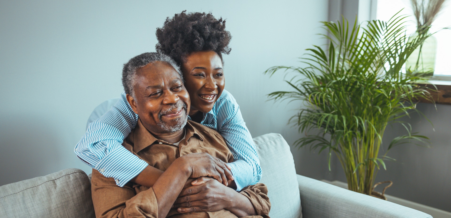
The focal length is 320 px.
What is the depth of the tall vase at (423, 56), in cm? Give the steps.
Opposite edges: (416, 34), (412, 72)
Real span ≈ 28.4 cm
Span in the image = √((416 − 412)² + (72 − 34)²) = 38 px
Depth = focal length × real span / span in the image = 320 × 28.4 / 38 = 239.2 cm
